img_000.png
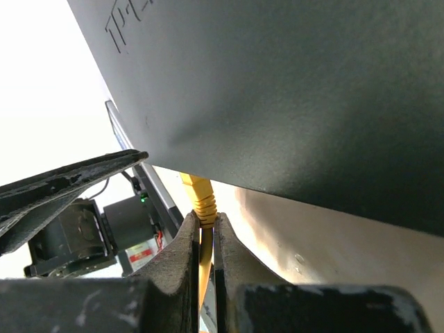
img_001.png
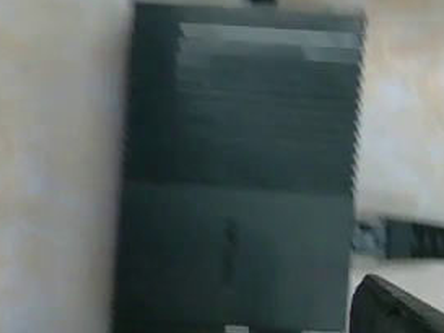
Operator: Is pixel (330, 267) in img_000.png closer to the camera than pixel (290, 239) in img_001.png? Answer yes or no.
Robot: yes
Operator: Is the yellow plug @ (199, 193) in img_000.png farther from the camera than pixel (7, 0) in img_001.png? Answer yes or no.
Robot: no
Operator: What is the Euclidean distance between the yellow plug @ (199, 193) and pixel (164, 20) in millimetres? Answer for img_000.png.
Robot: 68 millimetres
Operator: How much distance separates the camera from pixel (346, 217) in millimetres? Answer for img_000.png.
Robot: 85 millimetres
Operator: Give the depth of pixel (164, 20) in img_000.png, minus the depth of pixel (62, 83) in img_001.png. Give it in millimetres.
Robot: -138 millimetres
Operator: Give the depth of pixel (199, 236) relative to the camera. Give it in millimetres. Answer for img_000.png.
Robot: 100 millimetres
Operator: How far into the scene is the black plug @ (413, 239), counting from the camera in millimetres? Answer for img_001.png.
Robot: 209 millimetres
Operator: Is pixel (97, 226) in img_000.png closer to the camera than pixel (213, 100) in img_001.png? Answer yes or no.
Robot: no
